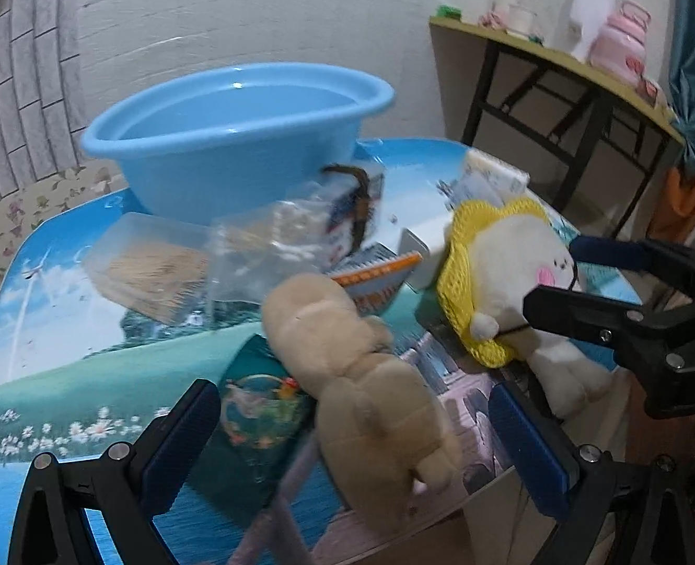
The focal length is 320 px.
> How far off is the surface at (368, 380) from whoever took this picture (centimetres)?
10.8 centimeters
> Would the surface at (176, 345) be farther from the viewpoint than the surface at (347, 442)?
yep
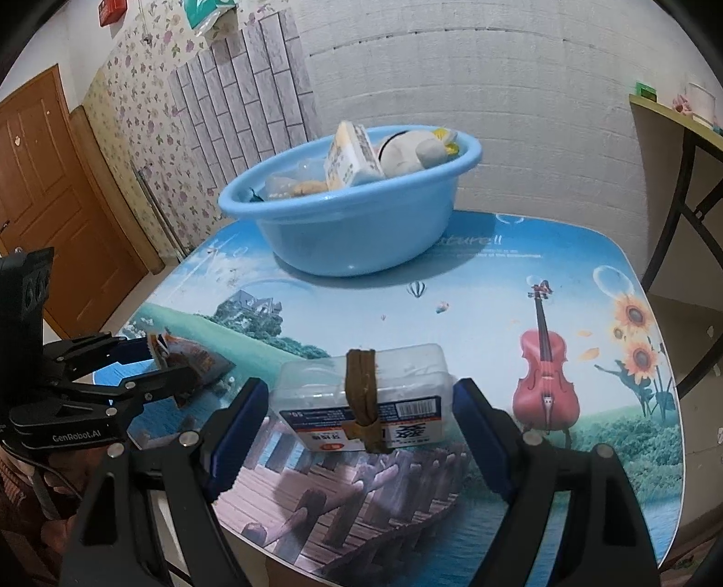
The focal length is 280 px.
> How far off is the surface at (375, 411) from whoever took this picture (centimetres)?
10.3 centimeters
> Would the surface at (320, 496) be farther from the viewpoint than the surface at (249, 93)?
nope
